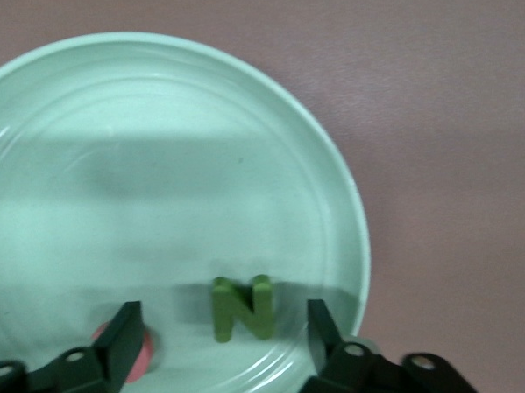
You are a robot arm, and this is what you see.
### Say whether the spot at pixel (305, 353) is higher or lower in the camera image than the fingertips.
In the camera image, the spot at pixel (305, 353) appears lower than the fingertips.

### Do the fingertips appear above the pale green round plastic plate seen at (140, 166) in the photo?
No.

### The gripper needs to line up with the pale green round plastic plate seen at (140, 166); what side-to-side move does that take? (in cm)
It's 3.9 cm left.

